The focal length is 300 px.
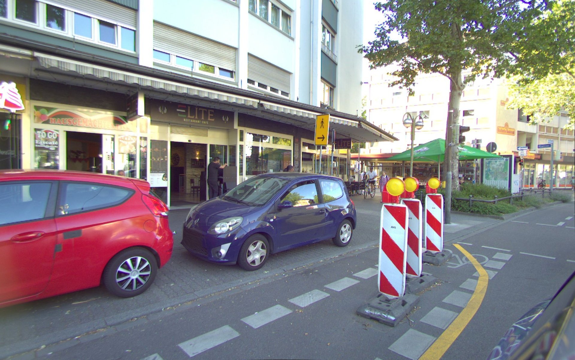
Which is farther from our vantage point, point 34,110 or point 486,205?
point 486,205

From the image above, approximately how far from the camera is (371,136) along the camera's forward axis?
19350 millimetres

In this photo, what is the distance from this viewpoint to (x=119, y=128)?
857 centimetres

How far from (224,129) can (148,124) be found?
3124mm

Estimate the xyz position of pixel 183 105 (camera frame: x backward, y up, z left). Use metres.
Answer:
(-9.80, 2.25, 3.30)

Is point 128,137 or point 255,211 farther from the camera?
point 128,137

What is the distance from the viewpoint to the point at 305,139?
15.0 meters

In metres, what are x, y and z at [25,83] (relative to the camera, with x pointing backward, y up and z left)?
(-7.19, 2.17, 6.24)

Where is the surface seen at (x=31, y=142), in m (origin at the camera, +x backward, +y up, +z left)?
(-7.30, 0.80, 6.19)

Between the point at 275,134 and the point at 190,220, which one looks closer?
the point at 190,220

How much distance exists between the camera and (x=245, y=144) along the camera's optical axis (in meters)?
11.4

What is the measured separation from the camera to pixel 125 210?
139 inches

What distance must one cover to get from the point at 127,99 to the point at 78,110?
122 centimetres

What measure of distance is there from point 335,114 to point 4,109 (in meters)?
10.0

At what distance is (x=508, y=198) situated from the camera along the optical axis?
12.8m

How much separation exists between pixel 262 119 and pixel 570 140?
4308 cm

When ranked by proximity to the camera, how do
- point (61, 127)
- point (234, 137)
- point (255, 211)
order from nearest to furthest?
point (255, 211) → point (61, 127) → point (234, 137)

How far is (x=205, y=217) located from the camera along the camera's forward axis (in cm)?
469

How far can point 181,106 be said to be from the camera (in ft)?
31.9

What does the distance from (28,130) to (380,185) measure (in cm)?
1396

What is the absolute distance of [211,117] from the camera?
412 inches

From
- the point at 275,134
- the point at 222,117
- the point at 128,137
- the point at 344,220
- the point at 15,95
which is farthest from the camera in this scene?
the point at 275,134

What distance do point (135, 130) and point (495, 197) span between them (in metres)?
13.1
